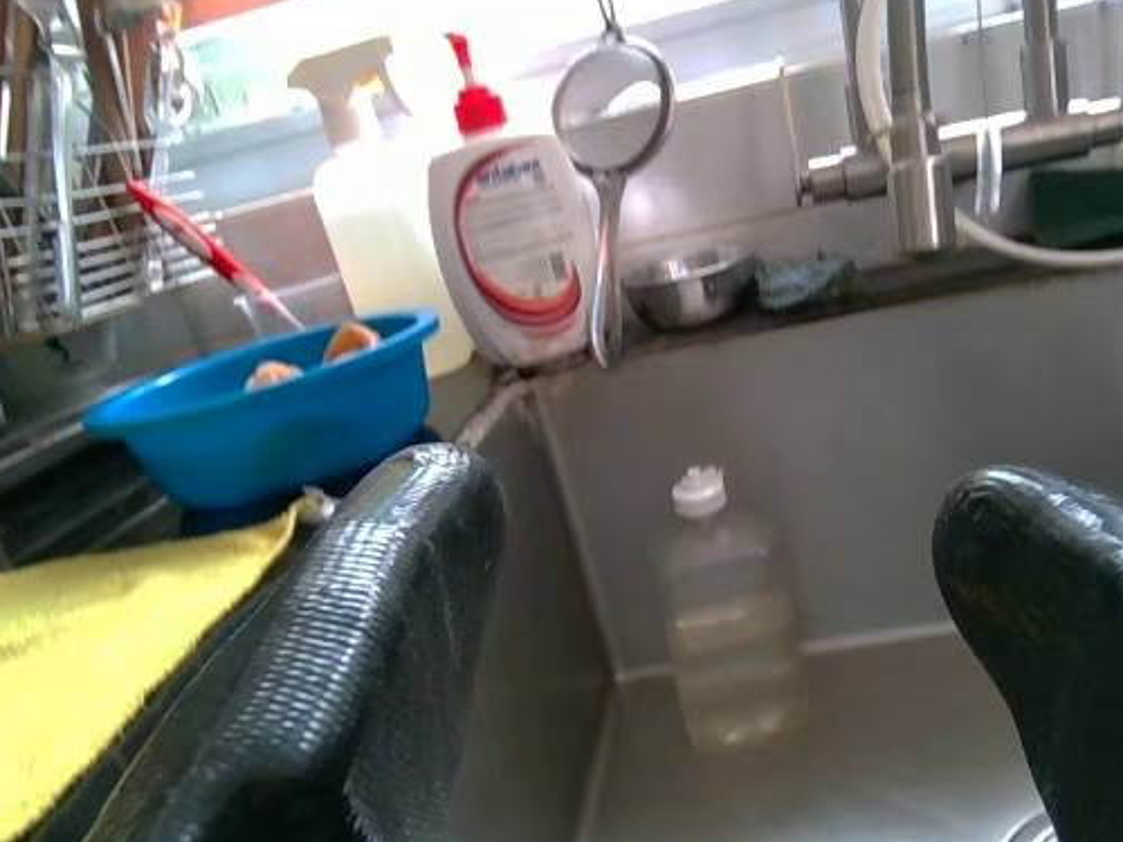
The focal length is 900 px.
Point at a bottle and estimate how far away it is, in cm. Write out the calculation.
Pixel: (737, 659)
Opposite edges: (670, 615), (792, 595)
Size in pixels = √((792 - 670)² + (615 - 595)²) = 124 px
Physical size ≈ 7.3 cm
Distance = focal length · physical size / size in pixels = 900 · 7.3 / 124 = 53.0 cm
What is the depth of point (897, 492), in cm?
54.8
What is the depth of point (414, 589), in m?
0.070
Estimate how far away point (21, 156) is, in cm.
43.6
